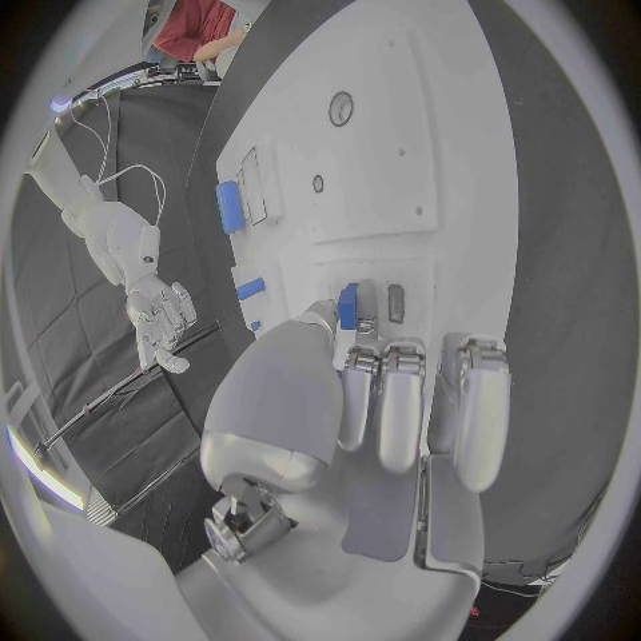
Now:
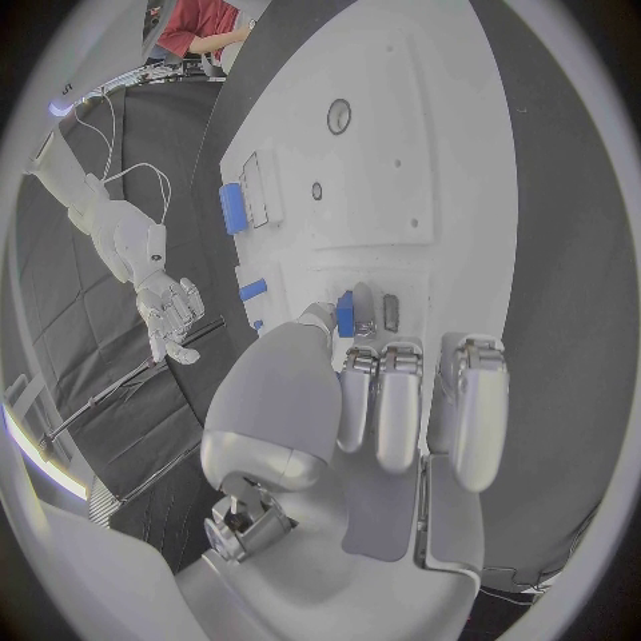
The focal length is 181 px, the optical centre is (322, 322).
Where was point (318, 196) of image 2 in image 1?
[319, 189]
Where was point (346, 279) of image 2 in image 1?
[349, 272]
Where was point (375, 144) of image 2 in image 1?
[379, 135]
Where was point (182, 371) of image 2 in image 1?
[176, 378]
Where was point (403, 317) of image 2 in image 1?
[409, 307]
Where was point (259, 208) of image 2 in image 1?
[257, 205]
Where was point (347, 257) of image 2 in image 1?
[350, 249]
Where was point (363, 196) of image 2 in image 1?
[367, 187]
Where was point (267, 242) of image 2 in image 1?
[265, 240]
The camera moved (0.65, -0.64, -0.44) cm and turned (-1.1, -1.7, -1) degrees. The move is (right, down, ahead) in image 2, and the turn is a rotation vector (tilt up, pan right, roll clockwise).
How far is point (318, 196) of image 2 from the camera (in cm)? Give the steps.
Same point in image 1: (319, 189)
Lens distortion: too large to triangulate
Estimated depth ≈ 13.4 cm
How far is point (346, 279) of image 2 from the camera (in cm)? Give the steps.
Same point in image 1: (349, 272)
Lens distortion: too large to triangulate
Estimated depth ≈ 14.6 cm
